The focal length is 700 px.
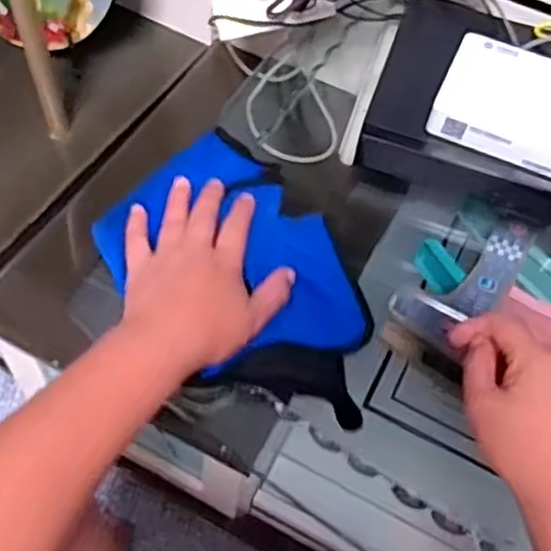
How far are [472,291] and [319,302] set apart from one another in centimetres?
25.7

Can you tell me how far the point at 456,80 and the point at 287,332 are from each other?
0.265m

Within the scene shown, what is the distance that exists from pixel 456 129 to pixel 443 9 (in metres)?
0.175

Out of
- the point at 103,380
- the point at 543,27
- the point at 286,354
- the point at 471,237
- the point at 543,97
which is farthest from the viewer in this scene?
the point at 471,237

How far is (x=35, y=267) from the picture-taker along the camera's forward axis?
0.758m

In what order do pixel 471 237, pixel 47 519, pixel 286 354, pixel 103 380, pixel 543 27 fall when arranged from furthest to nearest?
pixel 471 237
pixel 543 27
pixel 286 354
pixel 103 380
pixel 47 519

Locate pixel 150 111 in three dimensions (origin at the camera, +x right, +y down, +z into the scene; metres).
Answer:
(-0.155, -0.204, 0.869)

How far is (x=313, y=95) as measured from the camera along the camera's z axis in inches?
31.52

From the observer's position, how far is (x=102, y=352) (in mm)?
429

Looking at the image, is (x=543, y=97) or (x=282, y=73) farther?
(x=282, y=73)

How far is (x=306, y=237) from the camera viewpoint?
22.56 inches

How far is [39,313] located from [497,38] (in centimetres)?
53.3

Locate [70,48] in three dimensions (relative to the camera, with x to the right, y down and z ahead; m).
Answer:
(-0.253, -0.280, 0.860)

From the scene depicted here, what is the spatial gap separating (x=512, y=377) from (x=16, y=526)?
1.024 feet

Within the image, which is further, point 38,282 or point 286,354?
point 38,282

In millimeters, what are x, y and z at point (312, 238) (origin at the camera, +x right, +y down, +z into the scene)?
(30, -30, 572)

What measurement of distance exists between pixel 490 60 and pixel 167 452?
53.1 cm

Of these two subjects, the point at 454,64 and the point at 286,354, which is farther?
the point at 454,64

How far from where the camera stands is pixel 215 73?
0.952 metres

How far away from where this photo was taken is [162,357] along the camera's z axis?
434 mm

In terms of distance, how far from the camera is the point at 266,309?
51.5 centimetres

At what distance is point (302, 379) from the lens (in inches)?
20.07

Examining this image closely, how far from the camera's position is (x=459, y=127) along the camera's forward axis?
1.905ft
